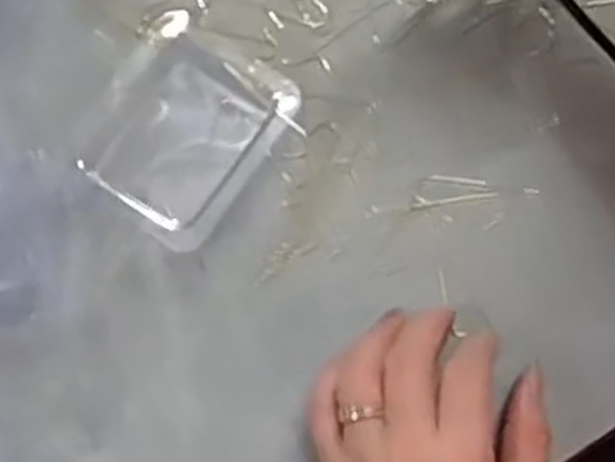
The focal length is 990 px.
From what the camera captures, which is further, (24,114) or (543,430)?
(24,114)

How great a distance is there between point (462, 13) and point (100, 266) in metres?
0.21

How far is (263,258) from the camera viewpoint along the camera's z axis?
0.45m

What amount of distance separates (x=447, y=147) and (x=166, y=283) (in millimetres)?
143

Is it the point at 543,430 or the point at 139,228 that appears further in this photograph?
the point at 139,228

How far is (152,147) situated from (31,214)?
62 mm

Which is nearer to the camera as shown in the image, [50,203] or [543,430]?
[543,430]

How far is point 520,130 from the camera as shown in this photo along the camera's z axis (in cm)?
45.4

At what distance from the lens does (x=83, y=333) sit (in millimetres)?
447

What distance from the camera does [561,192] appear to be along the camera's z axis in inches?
17.65

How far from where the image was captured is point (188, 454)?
0.44 metres

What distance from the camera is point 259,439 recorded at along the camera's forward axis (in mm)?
435

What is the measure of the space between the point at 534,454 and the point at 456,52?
18.9cm

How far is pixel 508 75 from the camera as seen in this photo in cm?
46.5

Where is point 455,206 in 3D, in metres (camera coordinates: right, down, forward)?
(0.067, -0.011, 0.445)

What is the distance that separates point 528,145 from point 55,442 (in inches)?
9.80

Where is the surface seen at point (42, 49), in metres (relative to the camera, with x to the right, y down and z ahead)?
(-0.124, -0.086, 0.467)

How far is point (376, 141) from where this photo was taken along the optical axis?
456 millimetres

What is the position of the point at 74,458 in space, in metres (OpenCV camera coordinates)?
(-0.101, 0.098, 0.440)

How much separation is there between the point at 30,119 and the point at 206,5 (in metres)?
0.10

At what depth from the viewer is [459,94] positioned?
0.46m
